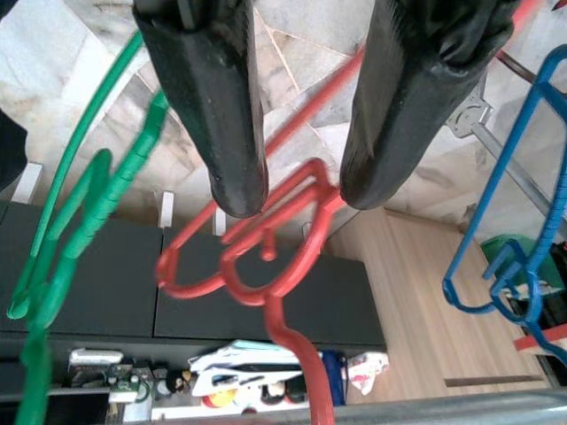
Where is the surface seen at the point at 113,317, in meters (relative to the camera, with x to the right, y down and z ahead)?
(-0.409, 0.239, 0.842)

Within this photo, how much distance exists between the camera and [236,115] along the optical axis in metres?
0.062

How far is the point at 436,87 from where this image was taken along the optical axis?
0.193 ft

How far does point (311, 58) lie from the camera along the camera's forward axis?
2.915 ft

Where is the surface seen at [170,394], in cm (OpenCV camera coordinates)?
(-36.5, 56.9, 112.6)

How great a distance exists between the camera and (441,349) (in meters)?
1.088

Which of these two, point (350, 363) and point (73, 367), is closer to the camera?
point (73, 367)

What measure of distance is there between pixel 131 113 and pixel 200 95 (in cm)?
102.9

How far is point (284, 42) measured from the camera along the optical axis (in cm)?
84.7

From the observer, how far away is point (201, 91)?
0.192ft

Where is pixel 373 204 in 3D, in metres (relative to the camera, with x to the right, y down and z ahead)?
(0.026, -0.004, 0.101)

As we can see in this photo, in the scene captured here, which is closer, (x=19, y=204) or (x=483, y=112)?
(x=483, y=112)

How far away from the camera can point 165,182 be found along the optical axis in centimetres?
121.2

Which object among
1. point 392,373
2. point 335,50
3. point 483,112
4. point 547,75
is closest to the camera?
point 547,75

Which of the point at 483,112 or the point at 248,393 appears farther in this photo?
the point at 248,393

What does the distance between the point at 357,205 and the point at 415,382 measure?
118.1 cm

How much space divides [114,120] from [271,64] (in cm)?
46.7

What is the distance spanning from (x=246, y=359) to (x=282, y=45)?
2.686ft

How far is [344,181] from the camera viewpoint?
9.9 centimetres

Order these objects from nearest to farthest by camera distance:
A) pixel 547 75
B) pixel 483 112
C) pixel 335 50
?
pixel 547 75, pixel 483 112, pixel 335 50

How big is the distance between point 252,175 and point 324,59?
91.1cm

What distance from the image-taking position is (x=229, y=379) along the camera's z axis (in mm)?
1041

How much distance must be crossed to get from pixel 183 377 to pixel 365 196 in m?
1.161
